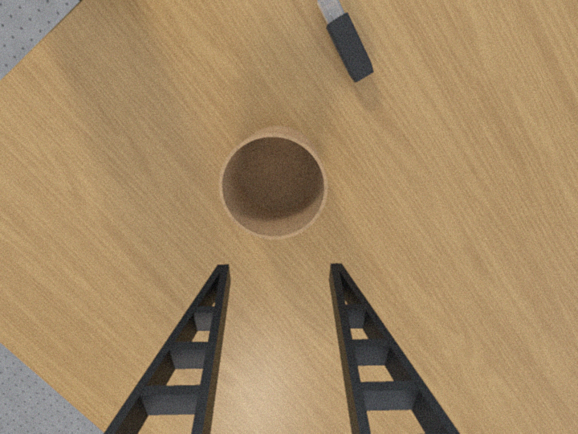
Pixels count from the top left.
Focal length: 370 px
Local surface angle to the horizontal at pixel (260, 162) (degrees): 0
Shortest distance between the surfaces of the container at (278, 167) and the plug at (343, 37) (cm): 4.8
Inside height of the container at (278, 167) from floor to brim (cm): 5.3
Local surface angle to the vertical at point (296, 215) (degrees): 1
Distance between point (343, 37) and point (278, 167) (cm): 9.4
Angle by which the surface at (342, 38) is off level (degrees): 1
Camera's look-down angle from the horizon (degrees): 71
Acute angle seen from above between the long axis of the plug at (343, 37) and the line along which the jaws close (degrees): 60
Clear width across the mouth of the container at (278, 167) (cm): 6.1
